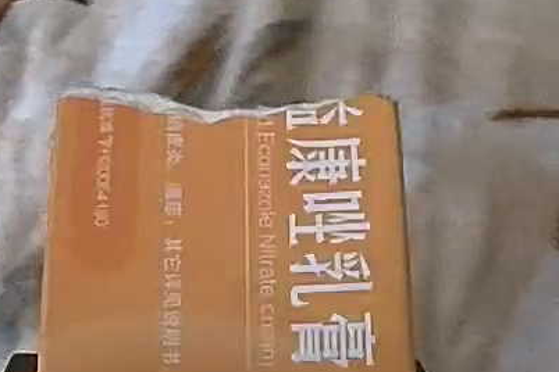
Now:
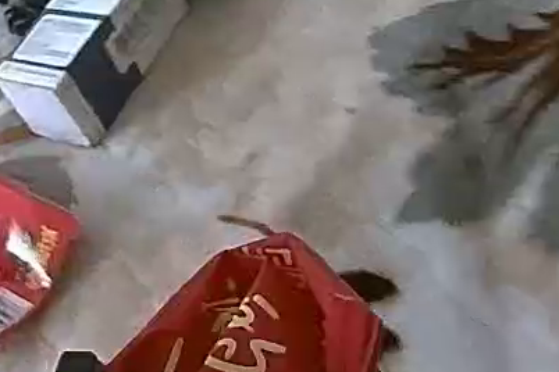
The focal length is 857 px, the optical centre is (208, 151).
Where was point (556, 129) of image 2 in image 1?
out of view
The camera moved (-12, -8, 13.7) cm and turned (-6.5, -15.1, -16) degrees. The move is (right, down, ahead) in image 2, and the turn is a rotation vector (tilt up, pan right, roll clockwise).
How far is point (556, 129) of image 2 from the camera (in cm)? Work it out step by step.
In image 1: out of view, so can't triangulate
Depth by eye ≈ 24.7 cm
